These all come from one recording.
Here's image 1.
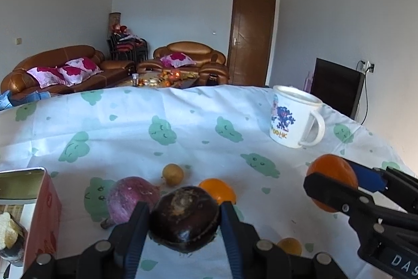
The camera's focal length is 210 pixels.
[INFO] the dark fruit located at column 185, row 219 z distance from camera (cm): 11
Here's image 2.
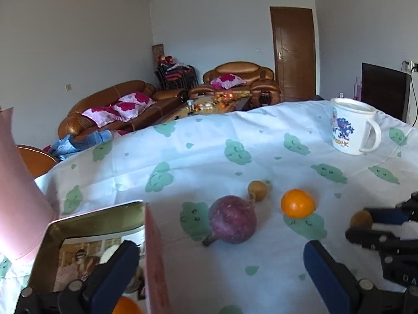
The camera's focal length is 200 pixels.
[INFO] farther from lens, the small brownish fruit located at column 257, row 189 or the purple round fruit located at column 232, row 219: small brownish fruit
